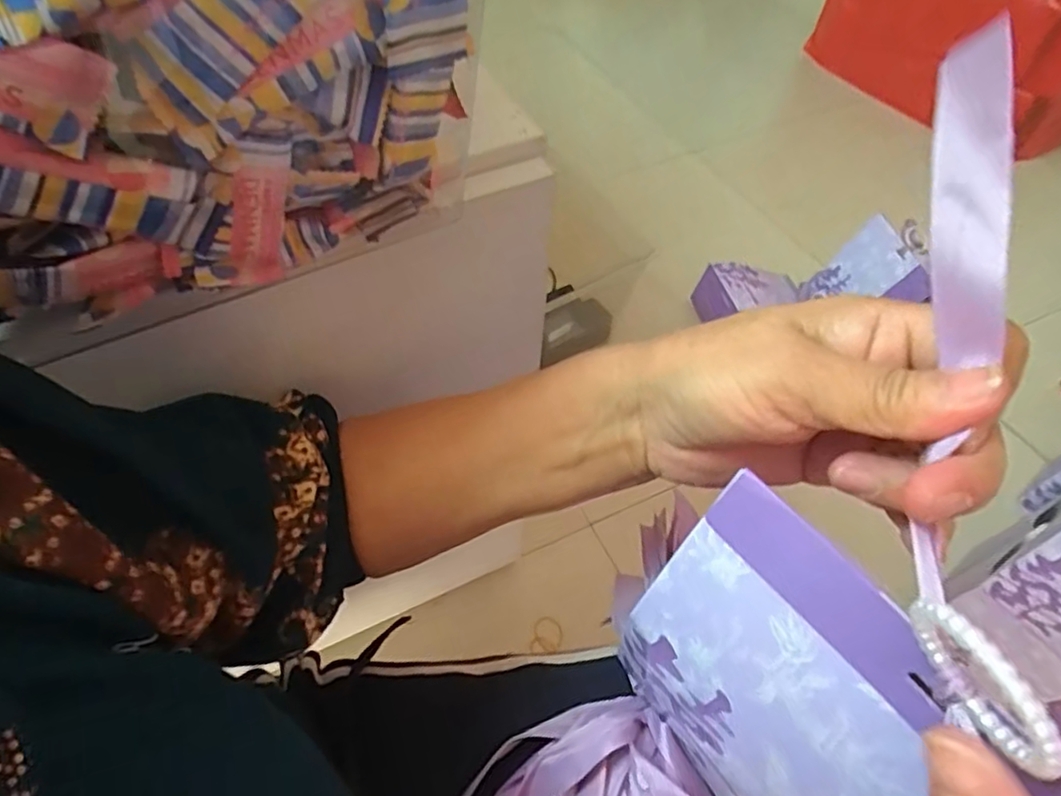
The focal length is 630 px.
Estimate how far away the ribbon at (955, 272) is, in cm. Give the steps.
Endpoints: (970, 37), (940, 603)
Physical size ≈ 15.1 cm
Apparent size = √((970 − 940)² + (603 − 37)²) = 567 px
Distance = focal length × physical size ÷ apparent size = 630 × 15.1 ÷ 567 = 16.8 cm
